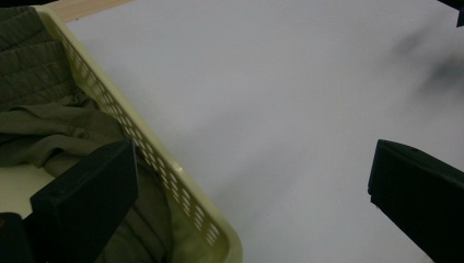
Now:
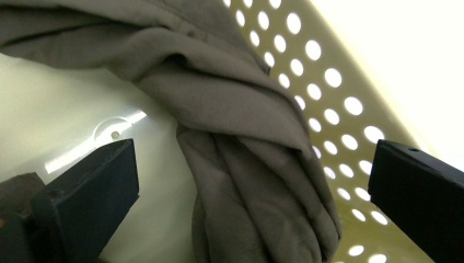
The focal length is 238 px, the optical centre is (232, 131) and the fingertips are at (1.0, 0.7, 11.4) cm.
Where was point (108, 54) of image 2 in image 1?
[25, 154]
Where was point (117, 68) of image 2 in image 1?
[33, 161]
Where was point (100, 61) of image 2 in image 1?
[22, 159]
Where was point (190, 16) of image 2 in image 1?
[82, 124]
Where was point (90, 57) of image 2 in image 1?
[15, 157]
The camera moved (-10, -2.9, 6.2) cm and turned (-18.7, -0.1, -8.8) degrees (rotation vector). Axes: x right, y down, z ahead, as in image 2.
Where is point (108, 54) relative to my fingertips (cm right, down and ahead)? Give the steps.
Same point in image 1: (25, 154)
Lens distortion: small
Corrected for the turn = (25, 154) rotated by (18.7, 0.1, 8.8) degrees = (21, 42)
Disparity in x = 21 - 108 = -87 px
Pixels from centre = 21 - 232 = -211 px
Depth = (focal length * move right - pixels from centre * move ahead) / disparity = (238 * (-10) - (-211) * 6.2) / (-87) = (-2380 - (-1308.2)) / (-87) = -1071.8 / (-87) = 12.3 cm
Right of the camera = (x - centre x) * depth / focal length = (108 - 232) * 12.3 / 238 = -6.4 cm
Down from the camera = (y - centre y) * depth / focal length = (54 - 131) * 12.3 / 238 = -4.0 cm
Offset = (right, down, depth) - fingertips = (-6.4, -4.0, 12.3) - (1.0, 0.7, 11.4) = (-7.4, -4.7, 0.9) cm
Is that point where the fingertips would close? no
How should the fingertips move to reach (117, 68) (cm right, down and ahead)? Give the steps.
Same point in image 1: (33, 161)
Lens distortion: small
Corrected for the turn = (33, 161) rotated by (18.7, 0.1, 8.8) degrees = (31, 51)
Disparity in x = 31 - 117 = -86 px
Pixels from centre = 31 - 232 = -201 px
Depth = (focal length * move right - pixels from centre * move ahead) / disparity = (238 * (-10) - (-201) * 6.2) / (-86) = (-2380 - (-1246.2)) / (-86) = -1133.8 / (-86) = 13.2 cm
Right of the camera = (x - centre x) * depth / focal length = (117 - 232) * 13.2 / 238 = -6.4 cm
Down from the camera = (y - centre y) * depth / focal length = (68 - 131) * 13.2 / 238 = -3.5 cm
Offset = (right, down, depth) - fingertips = (-6.4, -3.5, 13.2) - (1.0, 0.7, 11.4) = (-7.4, -4.2, 1.8) cm
Is that point where the fingertips would close? no
